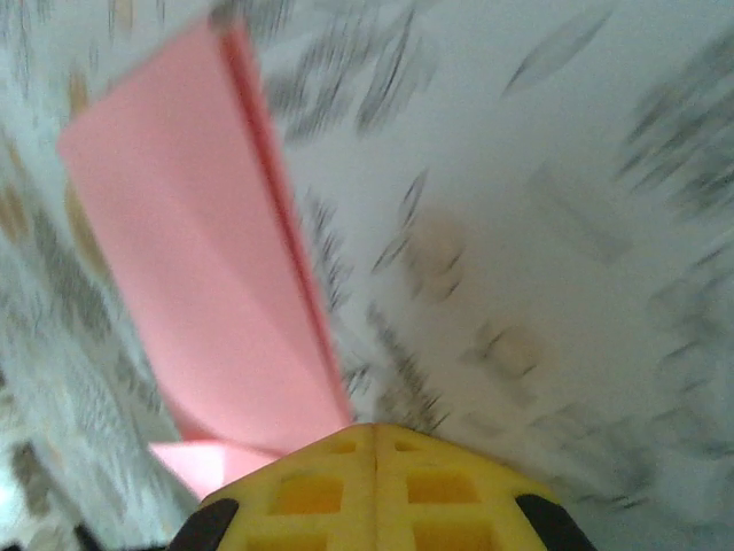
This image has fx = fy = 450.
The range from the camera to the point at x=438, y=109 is 6.2cm.
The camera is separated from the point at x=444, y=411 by 8.0cm.
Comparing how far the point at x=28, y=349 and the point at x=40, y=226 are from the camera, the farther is the point at x=28, y=349.
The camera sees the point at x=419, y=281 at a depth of 7.4cm.
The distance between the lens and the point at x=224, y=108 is 9.4cm.
